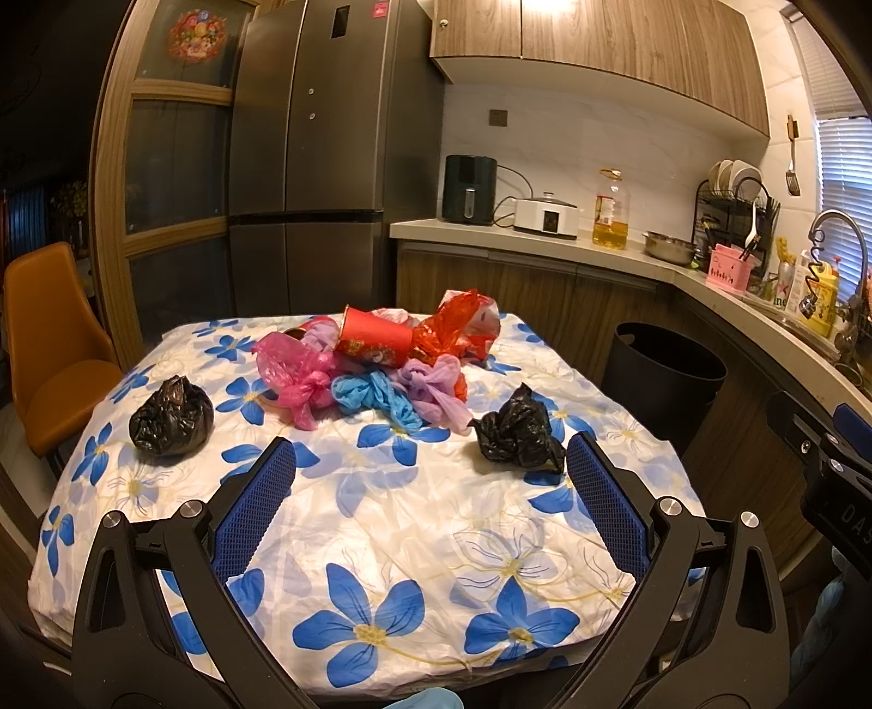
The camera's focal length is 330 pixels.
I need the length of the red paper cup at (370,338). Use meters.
That's around 0.08 m.

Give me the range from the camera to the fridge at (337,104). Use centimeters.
Close to 84 cm.

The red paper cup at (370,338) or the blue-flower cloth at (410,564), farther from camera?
That would be the red paper cup.

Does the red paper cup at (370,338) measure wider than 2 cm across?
Yes

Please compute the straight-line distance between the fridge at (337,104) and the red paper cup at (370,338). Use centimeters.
It's about 94 cm.

